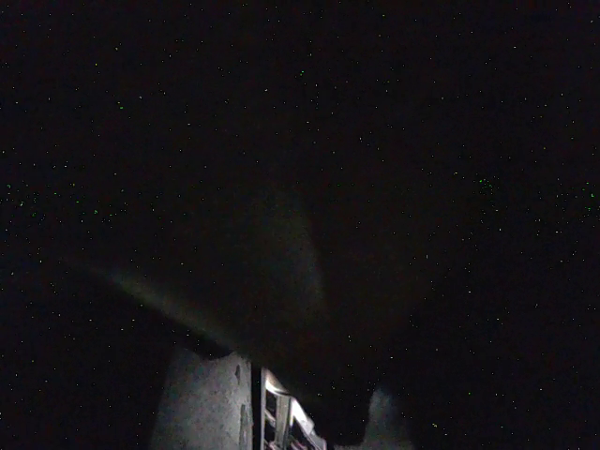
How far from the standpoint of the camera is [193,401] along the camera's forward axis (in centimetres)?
3.1

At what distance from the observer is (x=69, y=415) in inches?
1.05

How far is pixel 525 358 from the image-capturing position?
2.0cm

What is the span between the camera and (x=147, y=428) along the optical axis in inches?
1.15

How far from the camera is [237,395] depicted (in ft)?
0.120

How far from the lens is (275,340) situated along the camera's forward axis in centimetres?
2.3

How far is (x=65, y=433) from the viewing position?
0.026 m

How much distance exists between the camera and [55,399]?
0.027 meters

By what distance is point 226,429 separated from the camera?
0.107 ft
